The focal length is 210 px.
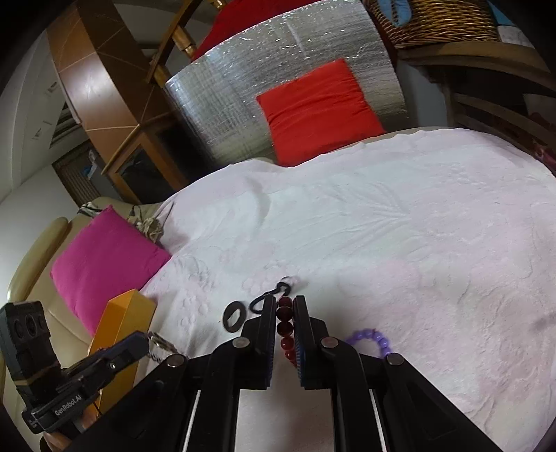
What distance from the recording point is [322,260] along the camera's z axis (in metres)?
0.27

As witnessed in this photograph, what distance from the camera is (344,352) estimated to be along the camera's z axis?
0.232 feet

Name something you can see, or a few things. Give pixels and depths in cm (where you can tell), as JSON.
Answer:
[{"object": "magenta cushion", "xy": [101, 261], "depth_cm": 47.2}, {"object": "watch band", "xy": [158, 346]}, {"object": "dark red bead bracelet", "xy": [285, 327]}]

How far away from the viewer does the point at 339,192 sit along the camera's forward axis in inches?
14.86

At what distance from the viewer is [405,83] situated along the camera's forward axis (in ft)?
1.99

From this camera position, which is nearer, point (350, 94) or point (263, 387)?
point (263, 387)

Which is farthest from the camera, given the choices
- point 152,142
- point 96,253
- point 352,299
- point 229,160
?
point 229,160

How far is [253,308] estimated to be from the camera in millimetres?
274

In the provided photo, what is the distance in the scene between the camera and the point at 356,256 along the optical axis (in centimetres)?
24.7

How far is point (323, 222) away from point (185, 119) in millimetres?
954

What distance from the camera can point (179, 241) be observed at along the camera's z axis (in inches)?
25.47

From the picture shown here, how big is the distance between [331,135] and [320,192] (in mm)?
358

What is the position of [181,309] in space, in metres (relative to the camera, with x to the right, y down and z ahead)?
(-0.182, 0.119, 0.347)

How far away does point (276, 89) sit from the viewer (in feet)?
2.32

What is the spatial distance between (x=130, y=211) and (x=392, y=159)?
0.95 metres

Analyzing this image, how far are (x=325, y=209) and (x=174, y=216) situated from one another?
52.4cm

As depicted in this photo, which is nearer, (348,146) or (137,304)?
(137,304)

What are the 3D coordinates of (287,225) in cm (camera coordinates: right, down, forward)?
(1.2, -3.5, 37.7)
